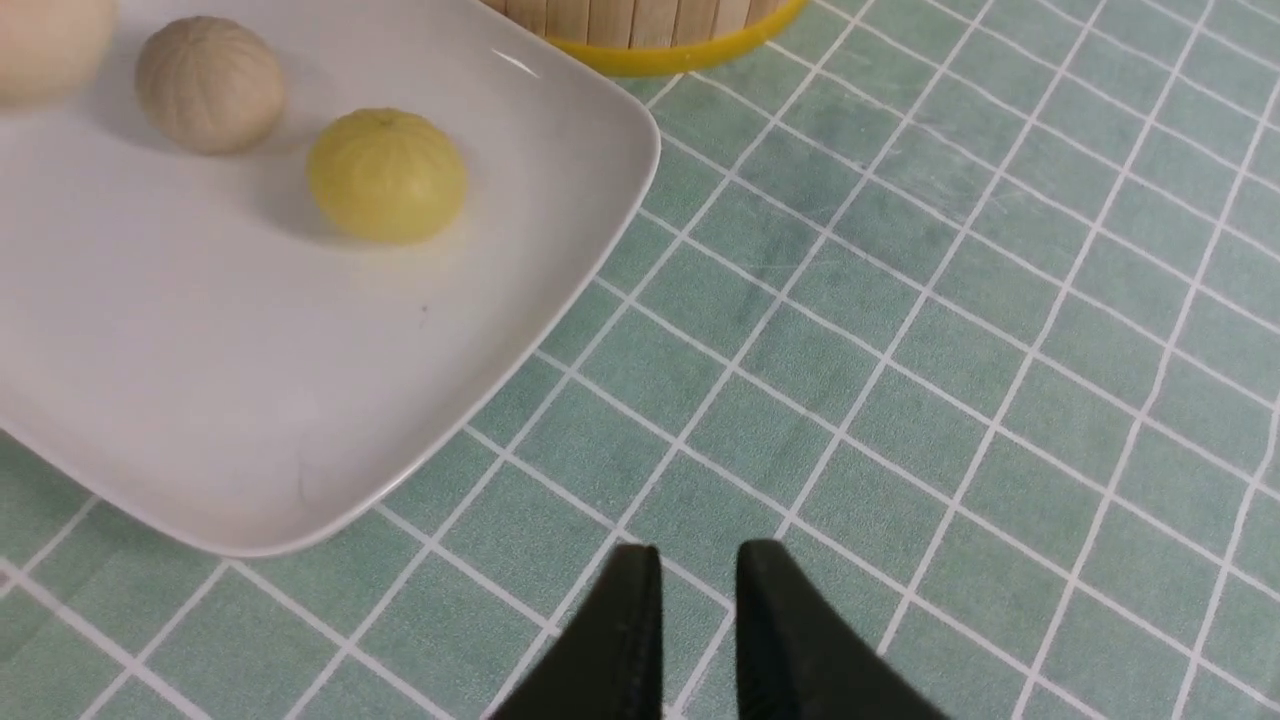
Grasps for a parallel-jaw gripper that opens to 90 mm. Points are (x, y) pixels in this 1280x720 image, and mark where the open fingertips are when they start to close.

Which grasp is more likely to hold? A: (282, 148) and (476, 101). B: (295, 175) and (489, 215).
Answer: B

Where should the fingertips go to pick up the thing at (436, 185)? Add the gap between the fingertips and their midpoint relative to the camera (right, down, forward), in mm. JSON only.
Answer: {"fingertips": [[287, 216], [493, 177]], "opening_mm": 78, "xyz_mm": [-102, -69, 350]}

